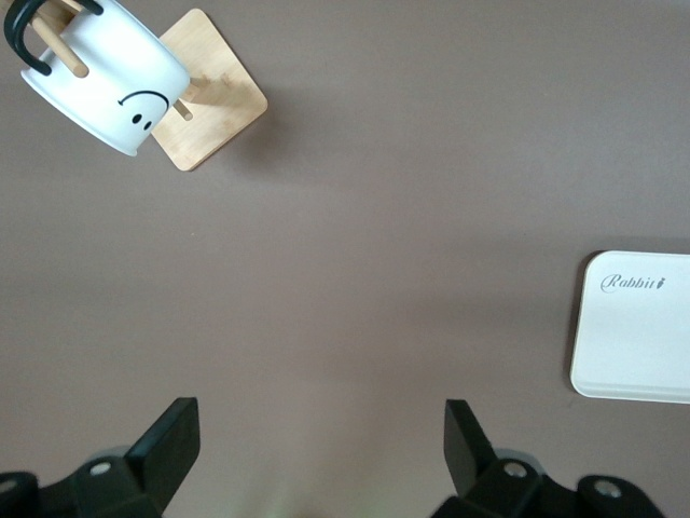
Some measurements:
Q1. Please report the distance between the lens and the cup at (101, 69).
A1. Approx. 0.304 m.

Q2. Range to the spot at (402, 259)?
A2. Approx. 0.612 m.

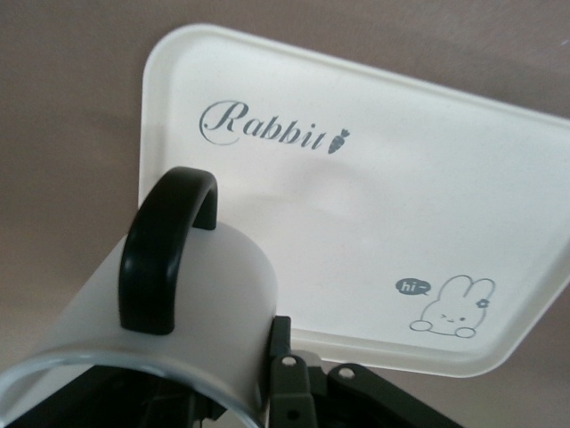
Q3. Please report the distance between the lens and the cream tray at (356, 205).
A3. Approx. 0.230 m.

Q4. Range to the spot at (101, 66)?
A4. Approx. 0.188 m.

